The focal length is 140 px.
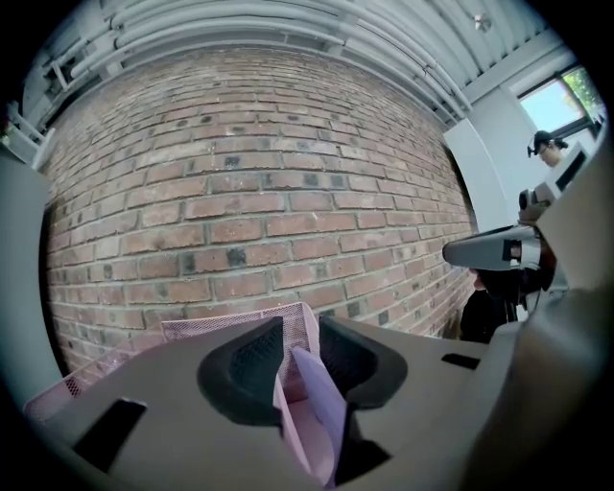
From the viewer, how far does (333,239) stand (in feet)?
1.167

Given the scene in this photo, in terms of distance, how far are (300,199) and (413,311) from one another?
523mm

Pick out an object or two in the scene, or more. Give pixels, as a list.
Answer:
- notebook (316,411)

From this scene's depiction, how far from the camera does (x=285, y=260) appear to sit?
31.4 cm

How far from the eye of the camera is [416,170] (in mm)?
538

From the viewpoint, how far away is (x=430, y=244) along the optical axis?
19.30 inches

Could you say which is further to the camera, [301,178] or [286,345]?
[301,178]

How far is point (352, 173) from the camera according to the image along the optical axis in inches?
15.95

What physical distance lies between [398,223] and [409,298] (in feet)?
0.845

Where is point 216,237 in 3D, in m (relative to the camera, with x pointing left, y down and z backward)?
(0.190, -0.019, -0.277)

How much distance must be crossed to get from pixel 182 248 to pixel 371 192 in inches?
20.68

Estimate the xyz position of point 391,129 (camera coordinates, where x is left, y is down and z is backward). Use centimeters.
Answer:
(-41.9, -57.2, -53.5)

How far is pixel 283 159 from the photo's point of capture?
34.4 cm

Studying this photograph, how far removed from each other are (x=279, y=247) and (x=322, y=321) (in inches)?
9.18

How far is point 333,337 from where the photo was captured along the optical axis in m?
0.084

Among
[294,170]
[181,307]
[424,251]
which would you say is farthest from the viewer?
[424,251]

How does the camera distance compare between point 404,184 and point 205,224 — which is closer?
point 205,224

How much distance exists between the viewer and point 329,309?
12.94 inches
